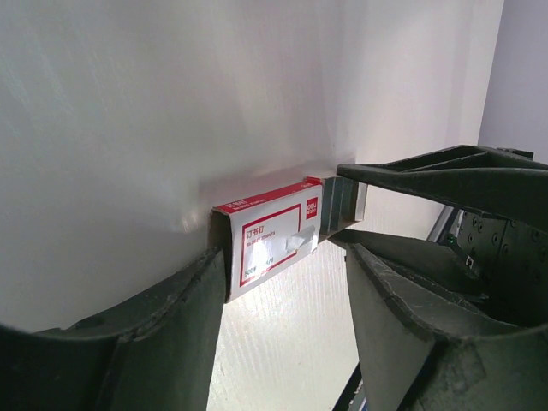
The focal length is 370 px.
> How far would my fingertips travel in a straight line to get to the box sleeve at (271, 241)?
around 0.7 inches
